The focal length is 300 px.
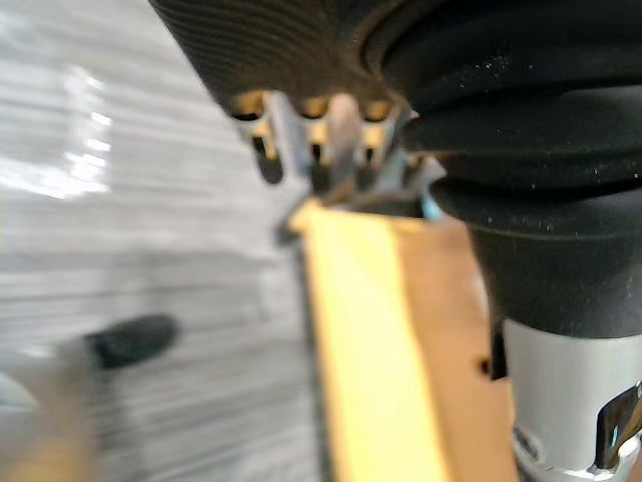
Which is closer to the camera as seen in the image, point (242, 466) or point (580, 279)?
point (580, 279)

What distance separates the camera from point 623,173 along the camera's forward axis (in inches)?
1.82

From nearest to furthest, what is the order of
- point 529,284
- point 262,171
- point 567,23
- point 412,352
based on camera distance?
point 567,23 → point 529,284 → point 262,171 → point 412,352

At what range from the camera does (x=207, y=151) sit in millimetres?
618

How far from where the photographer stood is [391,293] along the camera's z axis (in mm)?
480

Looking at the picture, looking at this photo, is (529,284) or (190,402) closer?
(529,284)

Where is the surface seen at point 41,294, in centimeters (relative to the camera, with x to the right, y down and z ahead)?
(-41.0, 6.3, 42.6)

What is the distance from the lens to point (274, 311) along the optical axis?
1.918 feet

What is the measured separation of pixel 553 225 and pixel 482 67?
0.03 meters

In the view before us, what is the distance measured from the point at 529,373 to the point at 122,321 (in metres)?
0.54

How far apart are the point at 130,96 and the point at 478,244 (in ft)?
2.35

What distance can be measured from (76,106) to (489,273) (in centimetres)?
70.8

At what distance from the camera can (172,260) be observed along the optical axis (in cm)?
52.6

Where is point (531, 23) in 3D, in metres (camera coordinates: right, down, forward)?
(0.027, -0.030, 0.041)

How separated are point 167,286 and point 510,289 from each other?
0.55 metres

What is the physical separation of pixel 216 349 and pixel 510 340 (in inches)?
20.59

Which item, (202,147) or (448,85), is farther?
(202,147)

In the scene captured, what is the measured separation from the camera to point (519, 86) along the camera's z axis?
0.156 ft

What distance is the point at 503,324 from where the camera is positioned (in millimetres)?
78

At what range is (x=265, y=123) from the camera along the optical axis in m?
0.12

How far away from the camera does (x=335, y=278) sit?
443 mm

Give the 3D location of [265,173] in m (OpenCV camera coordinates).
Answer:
(-0.036, -0.042, 0.166)

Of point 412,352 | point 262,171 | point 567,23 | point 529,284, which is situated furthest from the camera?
point 412,352
